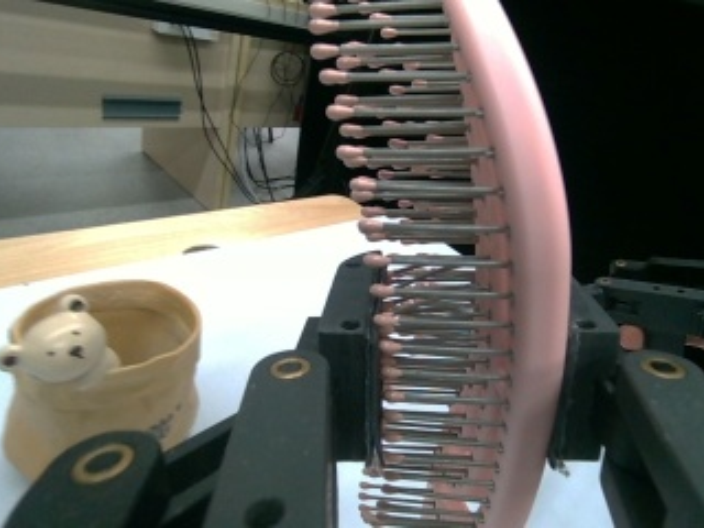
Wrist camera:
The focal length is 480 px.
(1) Next: the point at (78, 436) or the point at (251, 38), which is closer to the camera? Tell me briefly.
Solution: It looks like the point at (78, 436) is nearer.
(2) At what distance from the camera does the point at (108, 53) appear? Answer in centimetres. Tell me briefly.
Solution: 128.0 centimeters, roughly.
(3) Measure the straight-line distance from the point at (280, 163) to the point at (592, 225). Answer in centimetres. Tell me briefly.
Solution: Around 134.1 centimeters, point to point.
(4) Need to know the nearer one: the point at (592, 225) or the point at (346, 223). Tell me briefly.
Solution: Going with the point at (346, 223).
(5) camera distance: the point at (280, 163) less than the point at (40, 425)?
Solution: Nope.
